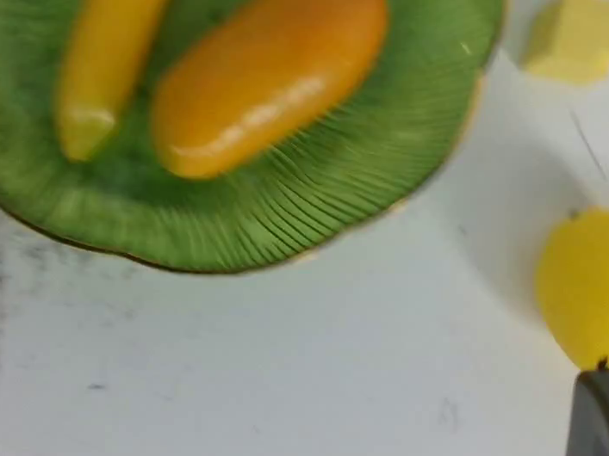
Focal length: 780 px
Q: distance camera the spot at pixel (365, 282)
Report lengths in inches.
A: Depth: 14.4 inches.
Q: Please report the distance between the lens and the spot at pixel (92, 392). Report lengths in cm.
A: It's about 34.7 centimetres away.
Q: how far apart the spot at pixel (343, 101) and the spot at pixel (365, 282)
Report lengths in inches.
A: 3.5 inches or so.
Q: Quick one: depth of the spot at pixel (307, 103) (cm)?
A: Depth: 29.1 centimetres.
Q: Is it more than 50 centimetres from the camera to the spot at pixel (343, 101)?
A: no
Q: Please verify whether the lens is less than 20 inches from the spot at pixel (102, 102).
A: yes
